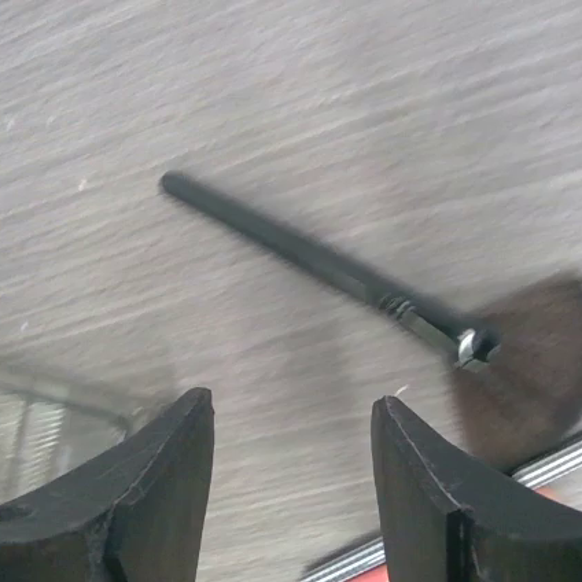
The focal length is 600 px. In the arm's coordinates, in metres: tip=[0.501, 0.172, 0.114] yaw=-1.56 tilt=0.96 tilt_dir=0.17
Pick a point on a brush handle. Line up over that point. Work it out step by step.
Brush handle: pixel (435, 323)
Where the gripper would land: (344, 396)
Offset right in the picture ≈ 0.036 m
Offset up in the picture ≈ 0.029 m
Picture right, in the arm's axes = (cos(yaw), sin(yaw)) = (cos(-1.56), sin(-1.56)) = (0.011, -1.000)
Picture up, in the arm's axes = (-sin(yaw), cos(yaw)) = (1.000, 0.011)
Move = offset right × picture right + offset up × picture up = 0.036 × (0.011, -1.000) + 0.029 × (1.000, 0.011) = (0.029, -0.036) m
Target = tip + move = (0.501, 0.172) + (0.029, -0.036) = (0.530, 0.136) m
Distance to move = √(0.029² + (-0.036)²) = 0.046 m
Already lined up (within 0.02 m)? 0.046 ≥ 0.02, so no
